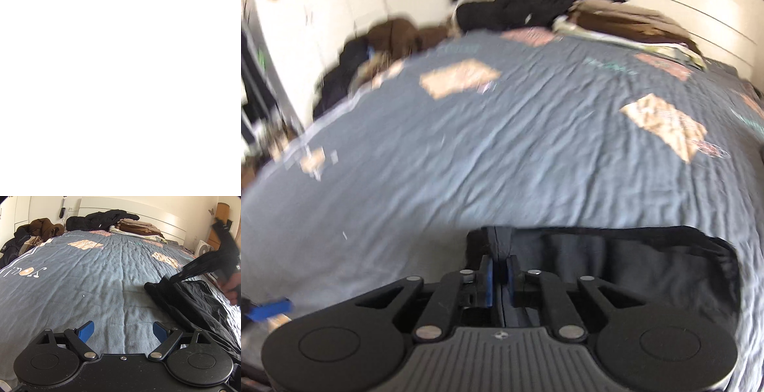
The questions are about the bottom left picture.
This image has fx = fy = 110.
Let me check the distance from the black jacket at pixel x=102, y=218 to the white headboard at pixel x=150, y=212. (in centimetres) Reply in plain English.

The black jacket at pixel x=102, y=218 and the white headboard at pixel x=150, y=212 are 78.0 centimetres apart.

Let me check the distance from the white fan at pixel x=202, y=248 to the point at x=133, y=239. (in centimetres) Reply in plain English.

The white fan at pixel x=202, y=248 and the point at x=133, y=239 are 124.9 centimetres apart.

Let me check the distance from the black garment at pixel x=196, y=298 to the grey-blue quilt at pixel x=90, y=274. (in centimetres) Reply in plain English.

The black garment at pixel x=196, y=298 and the grey-blue quilt at pixel x=90, y=274 are 37.5 centimetres apart.

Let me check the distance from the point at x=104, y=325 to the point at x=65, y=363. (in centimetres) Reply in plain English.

The point at x=104, y=325 and the point at x=65, y=363 are 17.4 centimetres apart.

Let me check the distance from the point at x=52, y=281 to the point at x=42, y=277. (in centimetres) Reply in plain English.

The point at x=52, y=281 and the point at x=42, y=277 are 5.6 centimetres apart.

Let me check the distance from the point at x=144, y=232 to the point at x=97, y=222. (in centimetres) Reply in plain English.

The point at x=144, y=232 and the point at x=97, y=222 are 53.7 centimetres apart.

